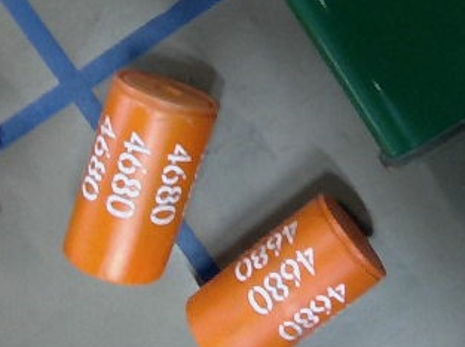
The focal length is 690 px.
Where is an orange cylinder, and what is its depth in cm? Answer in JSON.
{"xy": [155, 128], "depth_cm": 26.7}
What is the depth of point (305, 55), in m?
0.307
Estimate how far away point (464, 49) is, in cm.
23.6
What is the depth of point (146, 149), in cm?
26.9
